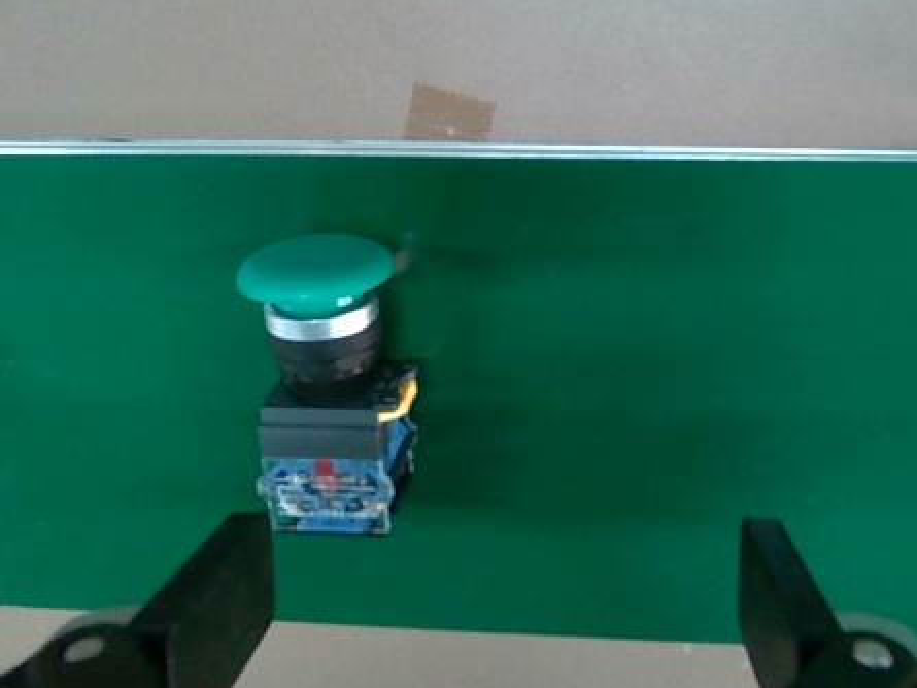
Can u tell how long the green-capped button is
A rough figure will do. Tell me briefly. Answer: The actual length of the green-capped button is close to 0.04 m.
